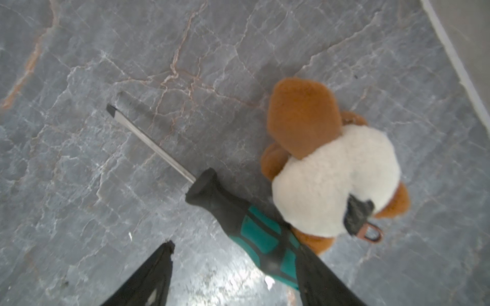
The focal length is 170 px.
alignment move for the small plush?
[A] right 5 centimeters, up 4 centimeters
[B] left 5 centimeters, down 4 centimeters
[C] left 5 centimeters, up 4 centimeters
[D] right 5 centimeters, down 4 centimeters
A
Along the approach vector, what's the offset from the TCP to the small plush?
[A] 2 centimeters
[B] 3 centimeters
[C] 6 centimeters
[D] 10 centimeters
A
